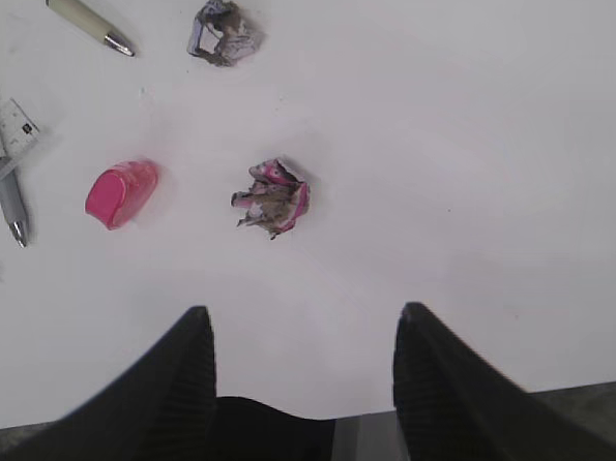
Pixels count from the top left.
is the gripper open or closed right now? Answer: it's open
what depth is the point at (436, 139) at Answer: roughly 0.274 metres
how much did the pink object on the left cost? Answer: i can't tell its price from a photo.
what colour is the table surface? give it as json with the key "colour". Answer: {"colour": "white"}
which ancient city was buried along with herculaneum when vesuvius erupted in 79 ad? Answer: pompeii was buried in that eruption.
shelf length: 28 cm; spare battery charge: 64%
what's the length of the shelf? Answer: 28 cm
Estimate the camera's range to the pink pencil sharpener at (121, 191). Answer: roughly 0.268 metres
